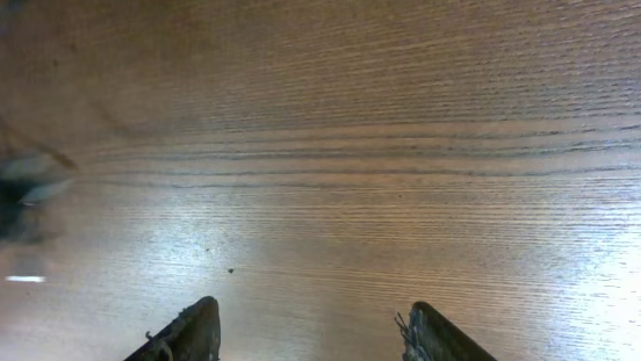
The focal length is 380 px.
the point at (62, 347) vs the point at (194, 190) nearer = point at (194, 190)
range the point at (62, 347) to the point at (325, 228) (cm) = 40
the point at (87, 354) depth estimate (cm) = 42
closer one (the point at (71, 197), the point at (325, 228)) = point at (325, 228)
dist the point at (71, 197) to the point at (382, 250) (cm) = 26
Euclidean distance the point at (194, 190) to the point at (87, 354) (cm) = 30
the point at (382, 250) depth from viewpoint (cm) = 23
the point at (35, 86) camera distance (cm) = 27
